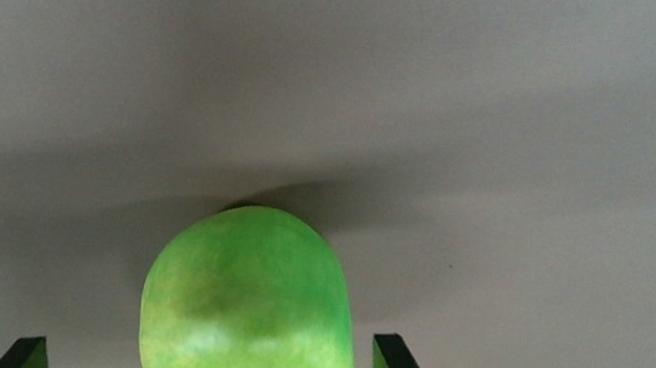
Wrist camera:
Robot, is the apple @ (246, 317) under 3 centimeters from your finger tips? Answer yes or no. yes
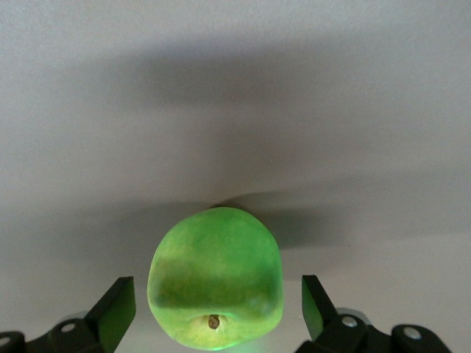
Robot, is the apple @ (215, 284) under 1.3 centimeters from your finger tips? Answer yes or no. no
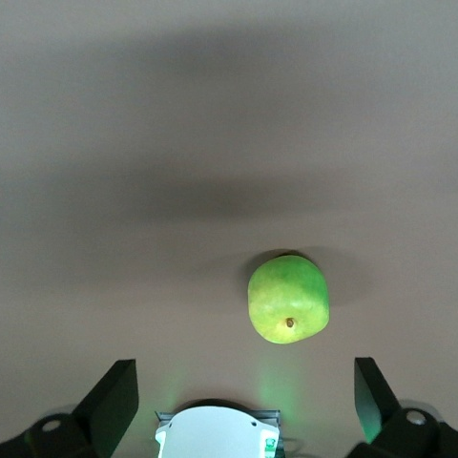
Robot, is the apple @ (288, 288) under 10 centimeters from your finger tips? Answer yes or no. no
